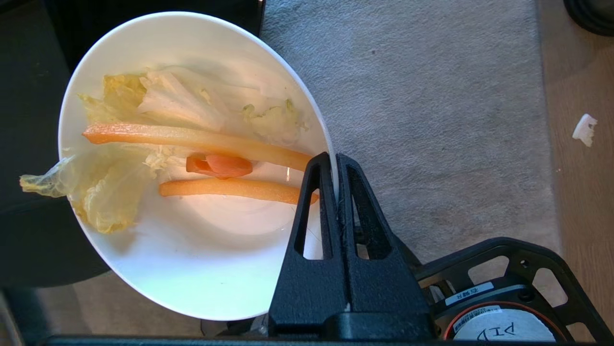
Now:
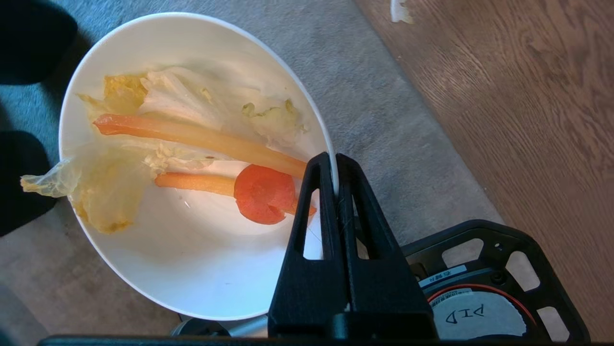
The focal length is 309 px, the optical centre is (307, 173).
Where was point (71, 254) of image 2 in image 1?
[120, 295]
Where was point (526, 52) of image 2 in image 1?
[585, 106]
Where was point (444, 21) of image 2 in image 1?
[500, 77]
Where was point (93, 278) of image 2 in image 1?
[141, 317]
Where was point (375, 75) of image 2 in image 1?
[430, 127]
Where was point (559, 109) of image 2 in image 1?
out of view
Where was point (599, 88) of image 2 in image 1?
out of view
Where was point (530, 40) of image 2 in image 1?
[589, 94]
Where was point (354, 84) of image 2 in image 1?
[408, 136]
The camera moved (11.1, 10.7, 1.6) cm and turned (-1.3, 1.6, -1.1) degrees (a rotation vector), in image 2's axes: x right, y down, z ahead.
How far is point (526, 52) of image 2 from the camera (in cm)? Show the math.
Same point in image 1: (585, 106)
Lens distortion: small
Corrected for the turn = (585, 106) rotated by (1.3, -1.6, 1.1) degrees = (572, 106)
Parallax in y = 106 − 52 = 54 px
Pixels from centre = 106 − 173 = -67 px
Depth = (focal length × move down − pixels from centre × move ahead) ÷ parallax = (309 × 10.7 − (-67) × 1.6) ÷ 54 = (3306.3 − (-107.2)) ÷ 54 = 3413.5 ÷ 54 = 63.2 cm
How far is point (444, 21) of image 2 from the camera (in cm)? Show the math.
Same point in image 1: (500, 77)
Lens distortion: small
Corrected for the turn = (500, 77) rotated by (1.3, -1.6, 1.1) degrees = (491, 75)
Parallax in y = 75 − 21 = 54 px
Pixels from centre = 75 − 173 = -98 px
Depth = (focal length × move down − pixels from centre × move ahead) ÷ parallax = (309 × 10.7 − (-98) × 1.6) ÷ 54 = (3306.3 − (-156.8)) ÷ 54 = 3463.1 ÷ 54 = 64.1 cm
